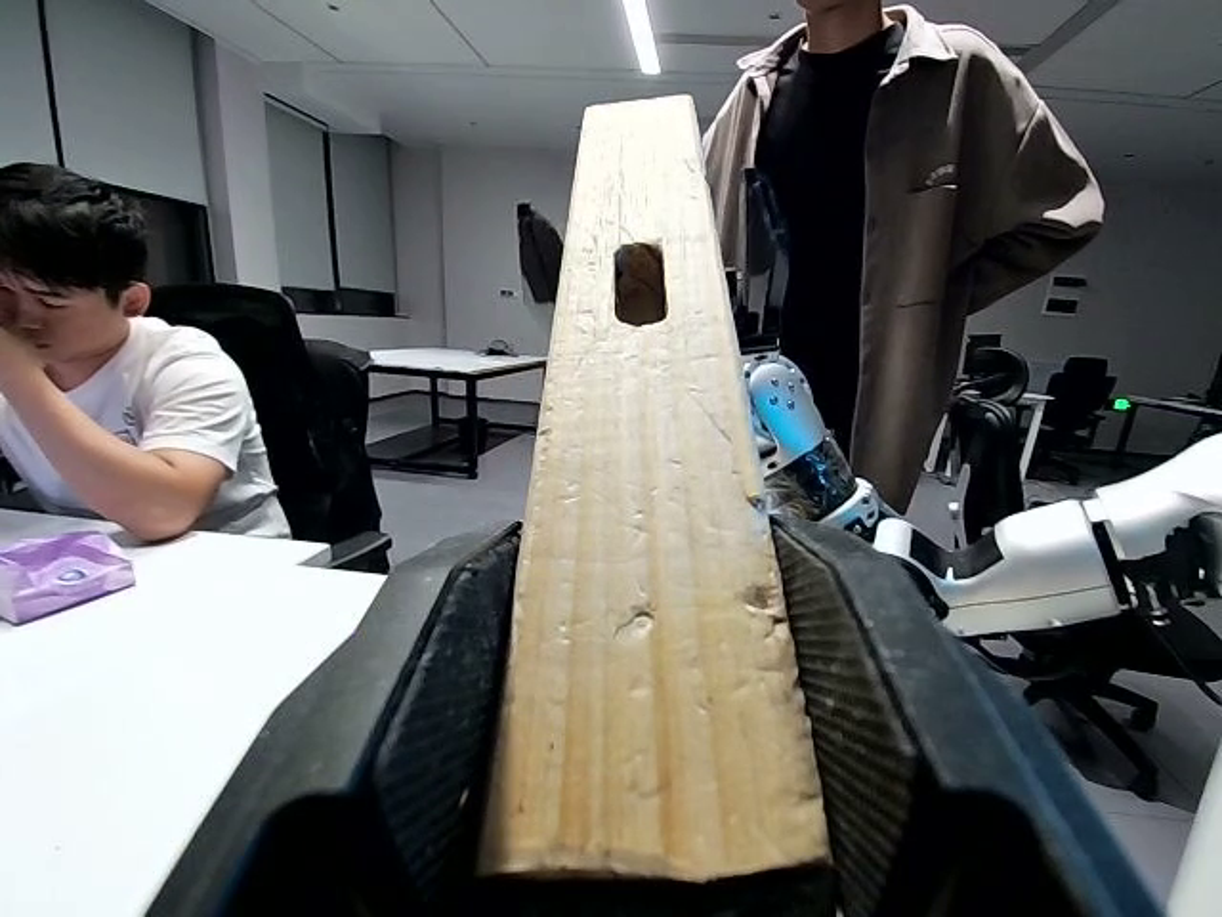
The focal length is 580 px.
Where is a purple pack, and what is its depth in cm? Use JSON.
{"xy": [56, 575], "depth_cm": 64.1}
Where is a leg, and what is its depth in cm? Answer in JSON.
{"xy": [642, 384], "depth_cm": 10.3}
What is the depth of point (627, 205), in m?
0.13
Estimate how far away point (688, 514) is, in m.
0.09
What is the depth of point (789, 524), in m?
0.08
